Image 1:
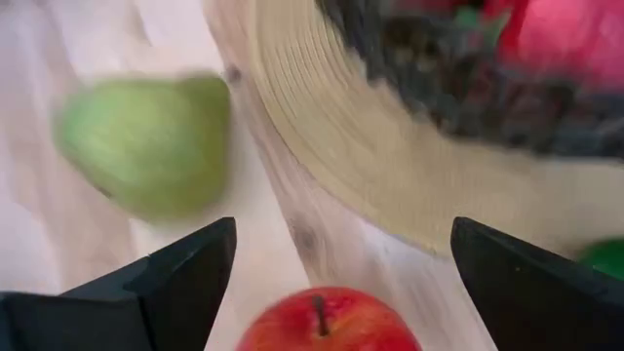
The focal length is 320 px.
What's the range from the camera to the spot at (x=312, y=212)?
7.4 inches
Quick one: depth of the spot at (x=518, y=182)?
7.3 inches
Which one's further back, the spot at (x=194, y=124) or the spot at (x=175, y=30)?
the spot at (x=175, y=30)
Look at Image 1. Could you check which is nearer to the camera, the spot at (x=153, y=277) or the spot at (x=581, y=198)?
the spot at (x=153, y=277)
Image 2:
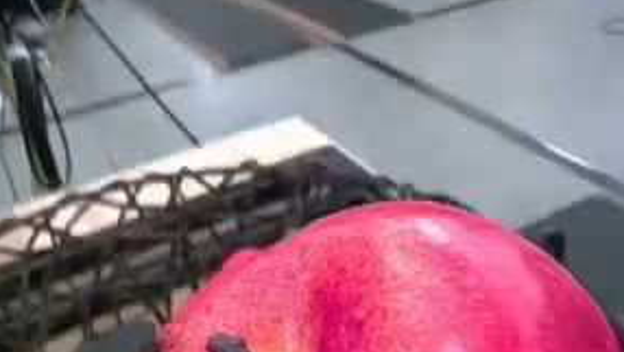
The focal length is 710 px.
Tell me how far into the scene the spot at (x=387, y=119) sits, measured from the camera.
102.1 inches
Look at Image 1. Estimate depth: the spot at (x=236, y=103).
8.2 inches
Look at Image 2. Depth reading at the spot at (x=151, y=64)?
123.5 inches
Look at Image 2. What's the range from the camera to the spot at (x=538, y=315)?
3.4 inches
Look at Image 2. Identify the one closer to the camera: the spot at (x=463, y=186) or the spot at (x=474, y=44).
the spot at (x=463, y=186)
